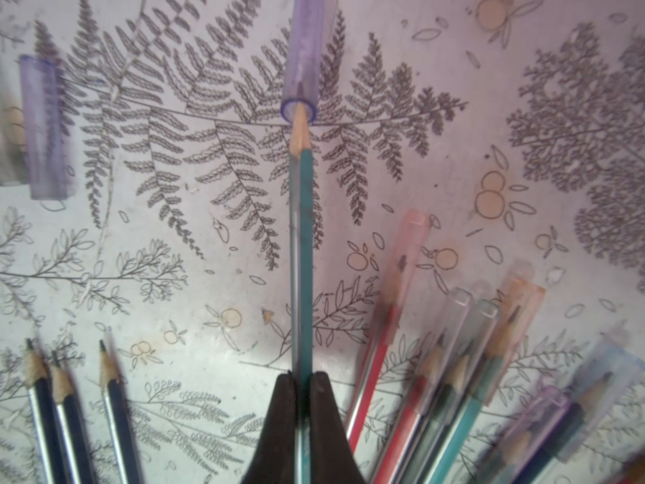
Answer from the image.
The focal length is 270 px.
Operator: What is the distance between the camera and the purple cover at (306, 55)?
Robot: About 3.6 inches
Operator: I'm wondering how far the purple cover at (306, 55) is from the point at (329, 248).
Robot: About 2.5 inches
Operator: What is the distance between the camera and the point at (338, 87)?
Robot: About 3.8 inches
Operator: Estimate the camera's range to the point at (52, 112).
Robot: About 3.6 inches
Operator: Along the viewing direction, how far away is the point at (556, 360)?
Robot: About 4.6 inches
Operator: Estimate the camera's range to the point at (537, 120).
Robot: About 4.0 inches
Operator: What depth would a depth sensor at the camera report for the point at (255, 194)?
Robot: About 4.0 inches
